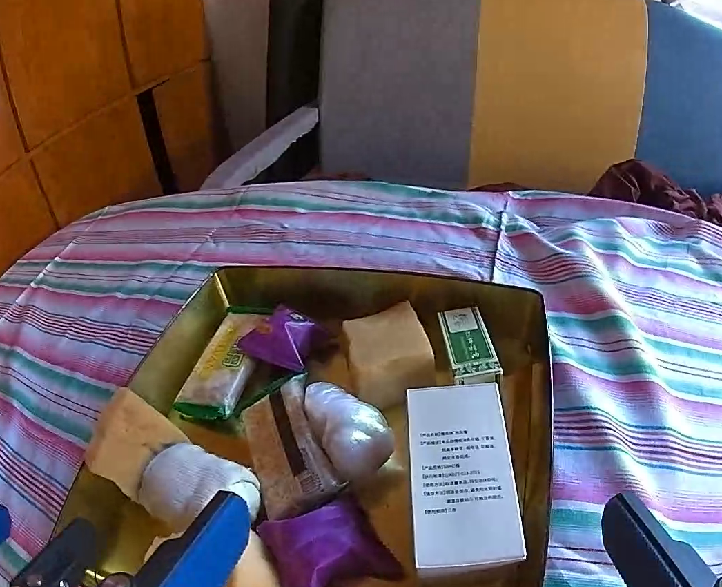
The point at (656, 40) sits 65 cm from the camera.
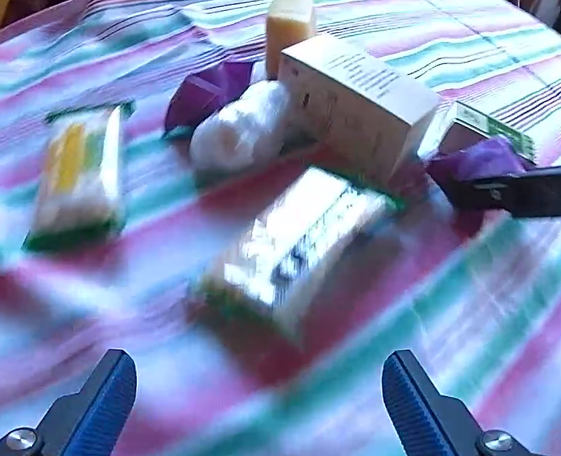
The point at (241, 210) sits 23 cm from the camera.
